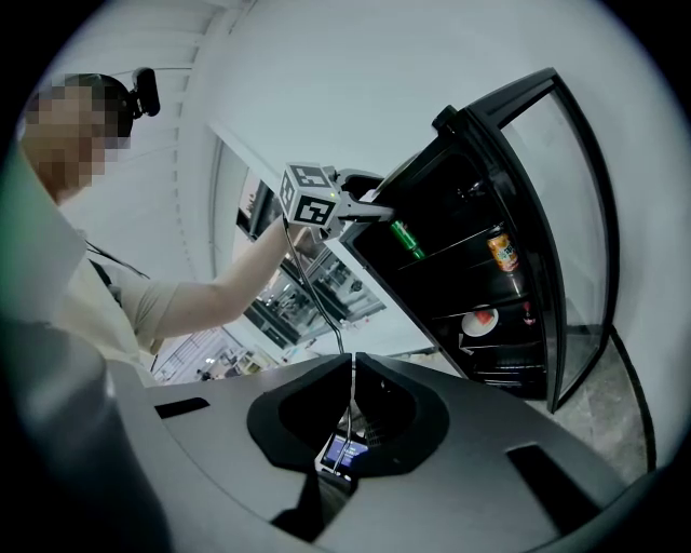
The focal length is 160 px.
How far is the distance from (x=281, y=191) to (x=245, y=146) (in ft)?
3.204

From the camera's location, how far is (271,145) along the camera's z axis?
2.216 ft

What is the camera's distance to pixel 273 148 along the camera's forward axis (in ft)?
2.245

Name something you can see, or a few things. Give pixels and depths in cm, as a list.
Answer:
- small dish (481, 321): 48.9 cm
- green bottle (402, 237): 46.2 cm
- can (502, 252): 32.1 cm

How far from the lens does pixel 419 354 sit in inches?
43.35

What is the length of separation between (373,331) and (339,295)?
1.751ft

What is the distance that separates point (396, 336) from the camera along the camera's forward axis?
1132 millimetres

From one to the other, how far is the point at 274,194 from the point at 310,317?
1562 mm

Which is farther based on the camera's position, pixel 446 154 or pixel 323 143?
pixel 323 143

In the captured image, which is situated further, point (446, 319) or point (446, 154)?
point (446, 319)

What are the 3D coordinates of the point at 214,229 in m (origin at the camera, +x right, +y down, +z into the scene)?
(-1.801, -0.608, 1.724)

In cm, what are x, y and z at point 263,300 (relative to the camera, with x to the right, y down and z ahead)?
(-140.7, 39.6, 241.1)

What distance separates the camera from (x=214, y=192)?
52.43 inches

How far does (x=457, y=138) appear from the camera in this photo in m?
0.150

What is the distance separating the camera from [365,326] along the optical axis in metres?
1.388

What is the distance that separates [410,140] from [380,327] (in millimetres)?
1178

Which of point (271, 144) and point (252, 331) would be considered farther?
point (252, 331)

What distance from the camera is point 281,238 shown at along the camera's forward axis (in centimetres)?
30.5
